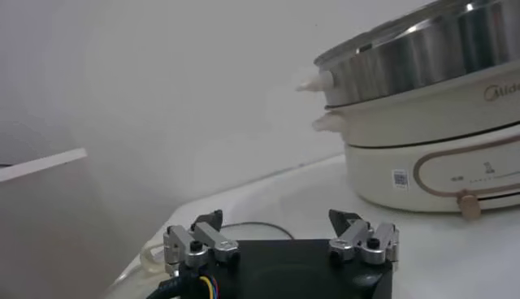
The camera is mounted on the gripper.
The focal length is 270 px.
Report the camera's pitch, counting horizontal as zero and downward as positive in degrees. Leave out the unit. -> 8
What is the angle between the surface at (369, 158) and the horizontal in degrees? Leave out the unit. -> 82
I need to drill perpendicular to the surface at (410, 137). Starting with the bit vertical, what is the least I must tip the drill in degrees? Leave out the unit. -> 87
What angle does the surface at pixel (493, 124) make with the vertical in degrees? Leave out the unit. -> 4
